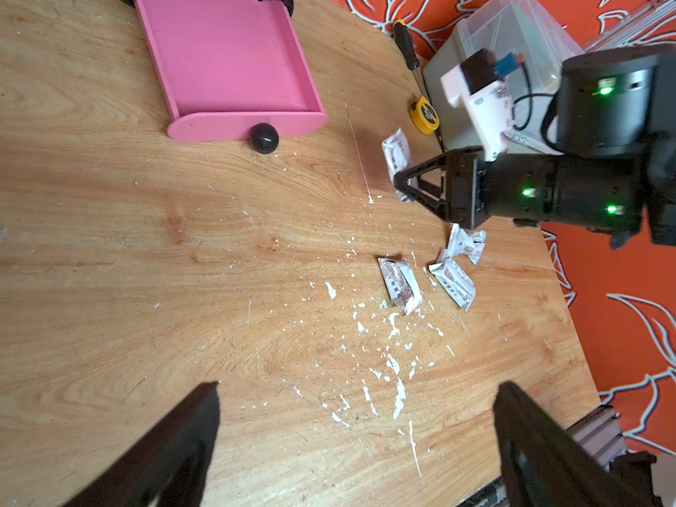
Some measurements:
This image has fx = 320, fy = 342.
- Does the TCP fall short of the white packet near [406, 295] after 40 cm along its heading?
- no
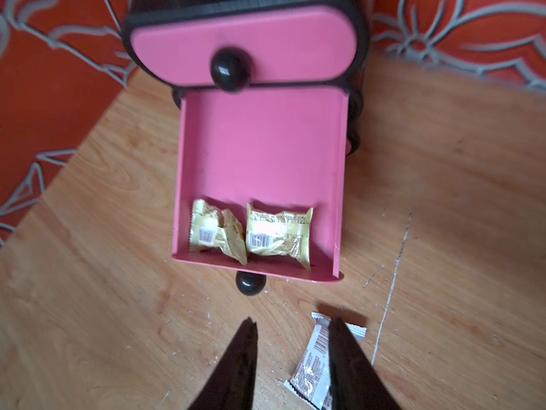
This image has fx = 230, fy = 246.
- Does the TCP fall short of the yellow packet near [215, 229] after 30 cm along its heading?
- no
